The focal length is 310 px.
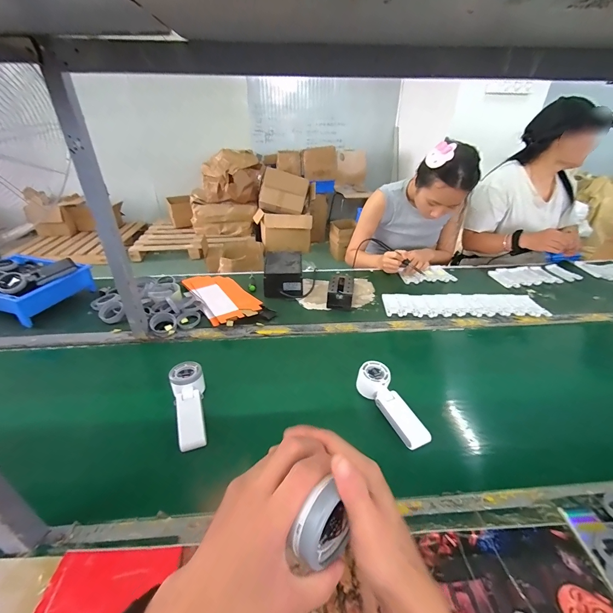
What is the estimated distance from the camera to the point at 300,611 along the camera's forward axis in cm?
19.3

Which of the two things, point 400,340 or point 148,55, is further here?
point 400,340

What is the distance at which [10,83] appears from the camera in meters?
1.072

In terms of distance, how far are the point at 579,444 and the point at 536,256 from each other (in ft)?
3.064

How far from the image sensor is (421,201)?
958 millimetres

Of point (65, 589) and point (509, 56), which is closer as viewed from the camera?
point (65, 589)

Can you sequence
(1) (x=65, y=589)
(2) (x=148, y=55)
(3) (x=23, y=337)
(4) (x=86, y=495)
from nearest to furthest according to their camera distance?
(1) (x=65, y=589)
(2) (x=148, y=55)
(4) (x=86, y=495)
(3) (x=23, y=337)

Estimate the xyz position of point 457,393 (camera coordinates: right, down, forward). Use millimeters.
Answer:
(967, 553, 2024)

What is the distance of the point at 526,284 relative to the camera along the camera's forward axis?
0.973 meters

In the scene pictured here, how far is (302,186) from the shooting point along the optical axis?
2.602m

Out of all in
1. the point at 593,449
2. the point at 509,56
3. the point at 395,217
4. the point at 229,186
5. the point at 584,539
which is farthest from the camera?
the point at 229,186

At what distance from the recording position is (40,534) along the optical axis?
38.9 cm

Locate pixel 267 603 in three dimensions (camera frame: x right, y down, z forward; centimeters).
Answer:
(-2.4, 17.9, 19.1)

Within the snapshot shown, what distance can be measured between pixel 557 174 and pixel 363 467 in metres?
1.398

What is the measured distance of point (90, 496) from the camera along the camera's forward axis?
2.095 ft

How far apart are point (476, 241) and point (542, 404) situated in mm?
1012

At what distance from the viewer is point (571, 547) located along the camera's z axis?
0.397 m

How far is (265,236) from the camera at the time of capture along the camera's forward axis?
2810 millimetres

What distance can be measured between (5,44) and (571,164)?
59.99 inches

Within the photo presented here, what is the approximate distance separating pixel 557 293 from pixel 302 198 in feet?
6.805

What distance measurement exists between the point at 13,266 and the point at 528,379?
2249 mm

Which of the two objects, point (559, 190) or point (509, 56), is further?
point (559, 190)

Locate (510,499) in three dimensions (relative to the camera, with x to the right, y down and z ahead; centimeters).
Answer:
(28.4, 26.9, 44.4)
